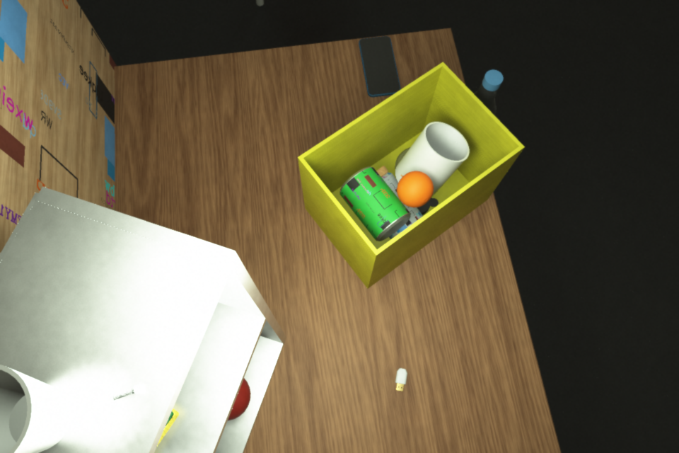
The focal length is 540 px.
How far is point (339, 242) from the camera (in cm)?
96.5
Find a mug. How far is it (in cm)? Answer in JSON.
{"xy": [431, 161], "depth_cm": 89.2}
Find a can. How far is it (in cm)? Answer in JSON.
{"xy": [374, 203], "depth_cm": 88.0}
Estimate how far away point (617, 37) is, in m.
1.964
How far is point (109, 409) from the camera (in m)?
0.424
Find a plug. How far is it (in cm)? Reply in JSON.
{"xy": [401, 379], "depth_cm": 93.9}
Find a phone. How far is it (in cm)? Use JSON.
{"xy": [379, 66], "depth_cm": 115.7}
